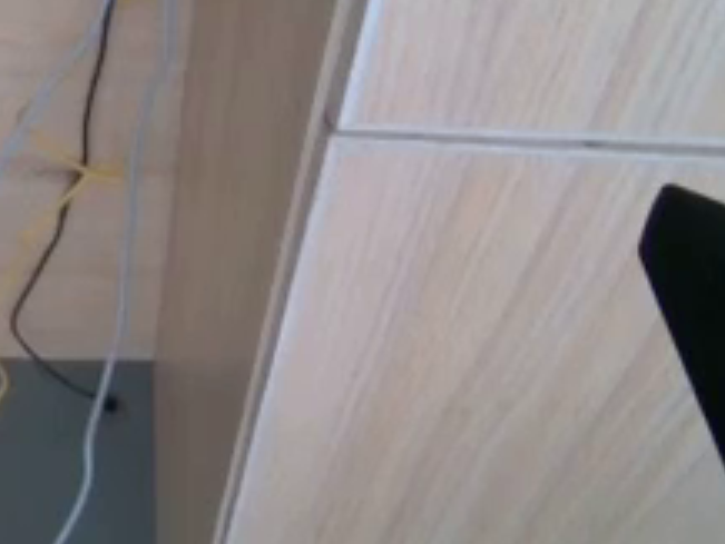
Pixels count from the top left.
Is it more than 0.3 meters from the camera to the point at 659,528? yes
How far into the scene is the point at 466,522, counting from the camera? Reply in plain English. Close to 0.585 meters.
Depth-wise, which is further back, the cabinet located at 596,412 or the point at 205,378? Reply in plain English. That would be the point at 205,378.
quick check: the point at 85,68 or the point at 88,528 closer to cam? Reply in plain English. Closer: the point at 85,68
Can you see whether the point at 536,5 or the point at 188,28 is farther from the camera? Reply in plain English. Farther: the point at 188,28
